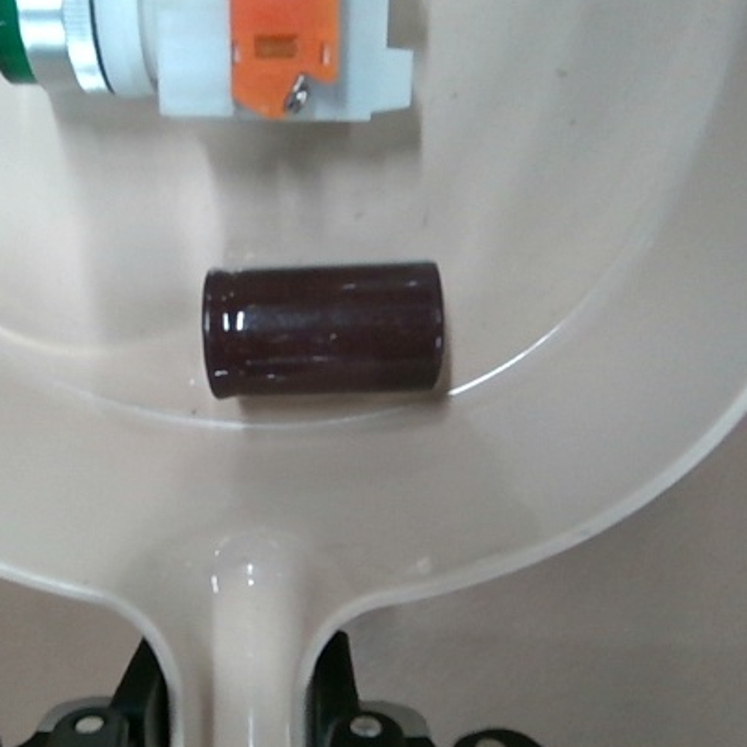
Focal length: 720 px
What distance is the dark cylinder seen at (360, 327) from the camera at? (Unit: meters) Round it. Approximately 0.17 m
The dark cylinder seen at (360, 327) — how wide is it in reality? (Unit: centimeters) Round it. Approximately 3 cm
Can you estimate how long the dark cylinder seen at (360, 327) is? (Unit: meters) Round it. Approximately 0.06 m
